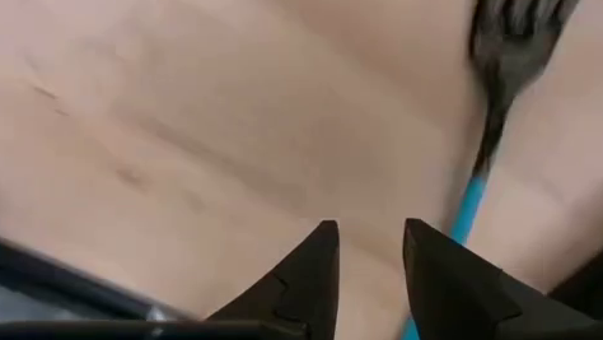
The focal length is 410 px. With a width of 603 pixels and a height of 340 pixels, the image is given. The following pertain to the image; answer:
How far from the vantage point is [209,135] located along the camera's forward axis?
10.5cm

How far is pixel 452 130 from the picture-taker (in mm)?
103

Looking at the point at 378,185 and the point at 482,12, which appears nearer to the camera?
the point at 482,12

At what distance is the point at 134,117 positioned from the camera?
0.10 metres

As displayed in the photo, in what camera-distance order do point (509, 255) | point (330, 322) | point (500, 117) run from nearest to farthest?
point (330, 322) → point (500, 117) → point (509, 255)

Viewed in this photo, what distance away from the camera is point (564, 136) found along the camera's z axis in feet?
0.34

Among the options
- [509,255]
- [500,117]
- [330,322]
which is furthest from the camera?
[509,255]

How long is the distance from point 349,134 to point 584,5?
0.06 m

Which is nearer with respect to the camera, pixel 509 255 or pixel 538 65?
pixel 538 65

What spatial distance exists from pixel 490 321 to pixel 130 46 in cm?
9.0

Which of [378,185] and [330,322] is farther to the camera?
[378,185]

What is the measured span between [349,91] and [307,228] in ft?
0.14

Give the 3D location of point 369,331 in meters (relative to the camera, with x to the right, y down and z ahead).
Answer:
(0.024, 0.057, 0.144)

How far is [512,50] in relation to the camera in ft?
0.30

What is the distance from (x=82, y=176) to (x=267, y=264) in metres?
0.06

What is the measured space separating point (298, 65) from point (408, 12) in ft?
0.09

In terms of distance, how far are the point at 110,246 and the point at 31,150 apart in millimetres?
34

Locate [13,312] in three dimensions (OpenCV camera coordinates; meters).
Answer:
(-0.090, 0.045, 0.137)

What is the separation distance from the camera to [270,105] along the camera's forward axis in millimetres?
100

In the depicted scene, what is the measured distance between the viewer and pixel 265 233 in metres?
0.12

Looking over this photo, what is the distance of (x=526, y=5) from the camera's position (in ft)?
0.28

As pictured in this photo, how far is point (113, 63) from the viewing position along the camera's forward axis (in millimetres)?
96

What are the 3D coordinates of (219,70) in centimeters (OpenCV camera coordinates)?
(-1.9, -2.3, 9.6)
